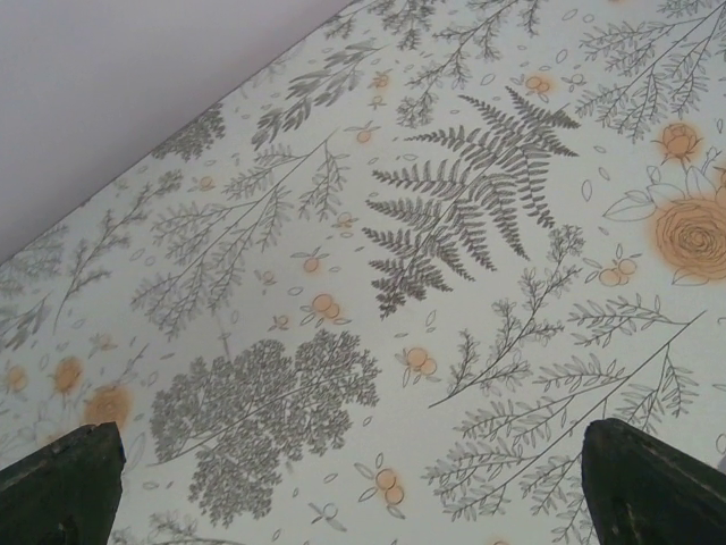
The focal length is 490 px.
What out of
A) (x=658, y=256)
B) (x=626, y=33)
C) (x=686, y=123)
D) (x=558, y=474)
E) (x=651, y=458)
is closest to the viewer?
(x=651, y=458)

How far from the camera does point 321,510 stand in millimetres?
239

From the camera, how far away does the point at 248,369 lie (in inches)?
10.60

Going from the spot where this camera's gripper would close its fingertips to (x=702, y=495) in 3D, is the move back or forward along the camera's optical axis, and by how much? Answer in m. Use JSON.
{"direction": "back", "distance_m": 0.030}

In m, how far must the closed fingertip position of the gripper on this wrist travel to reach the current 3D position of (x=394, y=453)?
0.158

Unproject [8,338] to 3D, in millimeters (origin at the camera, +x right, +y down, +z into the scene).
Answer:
(-229, 43, 304)

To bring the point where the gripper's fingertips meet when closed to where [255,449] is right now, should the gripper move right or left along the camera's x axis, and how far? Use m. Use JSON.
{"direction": "left", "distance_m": 0.054}

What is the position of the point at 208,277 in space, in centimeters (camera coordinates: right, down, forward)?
(-9.4, 0.3, 29.3)

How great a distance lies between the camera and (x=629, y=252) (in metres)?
0.254

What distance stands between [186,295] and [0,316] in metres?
0.135

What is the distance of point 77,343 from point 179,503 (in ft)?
0.391

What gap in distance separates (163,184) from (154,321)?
3.72 inches

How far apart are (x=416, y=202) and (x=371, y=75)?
3.87 inches

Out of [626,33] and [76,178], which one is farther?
[76,178]

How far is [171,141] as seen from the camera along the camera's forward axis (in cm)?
33.2

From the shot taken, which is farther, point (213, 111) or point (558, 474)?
point (213, 111)

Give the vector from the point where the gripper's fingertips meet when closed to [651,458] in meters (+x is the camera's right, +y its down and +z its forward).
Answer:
(0.046, -0.006, -0.020)

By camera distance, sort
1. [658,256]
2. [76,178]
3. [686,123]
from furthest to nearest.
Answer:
[76,178], [686,123], [658,256]

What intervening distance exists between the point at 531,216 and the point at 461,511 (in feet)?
0.503

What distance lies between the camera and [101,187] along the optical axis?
1.111 feet

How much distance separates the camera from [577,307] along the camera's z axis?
0.819 ft

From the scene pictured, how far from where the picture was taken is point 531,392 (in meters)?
0.240

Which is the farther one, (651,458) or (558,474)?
(558,474)

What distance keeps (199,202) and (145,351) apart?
9.8 centimetres

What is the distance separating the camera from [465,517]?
22.7 centimetres

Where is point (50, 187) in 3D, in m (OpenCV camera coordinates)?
(-0.211, -0.057, 0.319)

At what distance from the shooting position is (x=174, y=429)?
0.265 m
